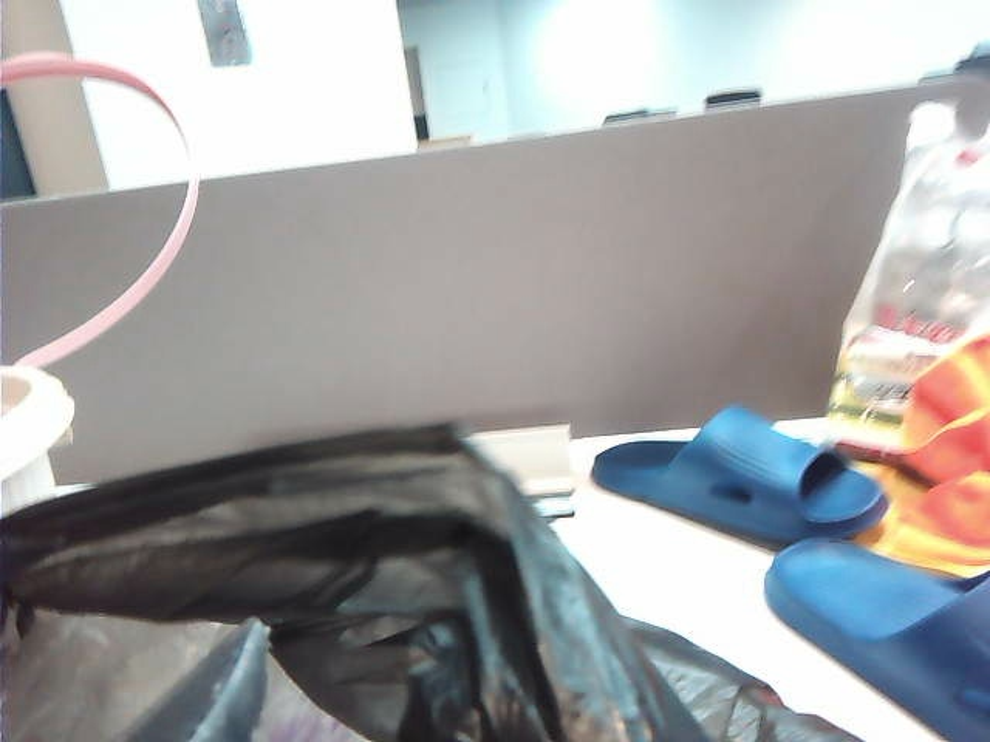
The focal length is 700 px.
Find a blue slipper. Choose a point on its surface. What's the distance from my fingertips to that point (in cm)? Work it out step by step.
Where the fingertips would meet: pixel (438, 642), depth ≈ 9.6 cm
Blue slipper: pixel (747, 479), depth ≈ 57.3 cm
Ahead = object depth - fingertip depth = 57.3 - 9.6 = 47.7 cm
Right of the fingertips ≈ 20.7 cm
Down from the fingertips ≈ 5.3 cm
Straight-line distance = √(ahead² + right² + down²) = √(47.7² + 20.7² + 5.3²) = 52.3 cm
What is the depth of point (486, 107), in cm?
593.3
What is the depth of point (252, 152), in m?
2.129
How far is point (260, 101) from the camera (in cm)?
212.0
